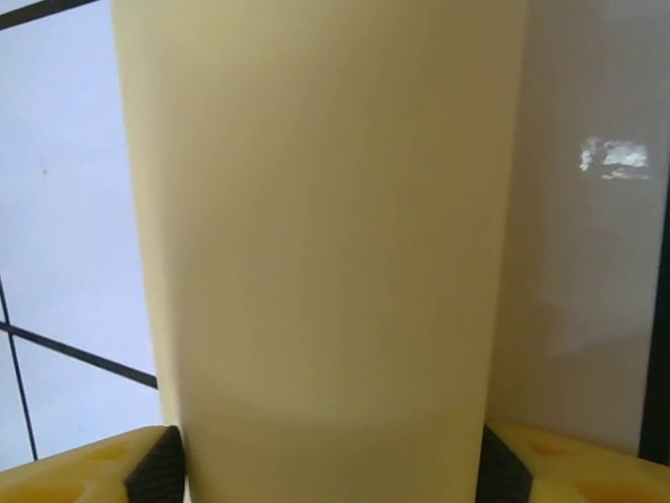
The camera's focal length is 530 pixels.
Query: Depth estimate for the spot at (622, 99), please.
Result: 7.1 cm
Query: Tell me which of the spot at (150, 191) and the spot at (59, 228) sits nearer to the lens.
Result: the spot at (150, 191)
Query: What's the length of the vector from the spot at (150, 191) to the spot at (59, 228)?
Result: 4.7 cm
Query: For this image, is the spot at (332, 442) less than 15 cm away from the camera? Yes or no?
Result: yes
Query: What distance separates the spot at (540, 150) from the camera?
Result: 7.7 cm
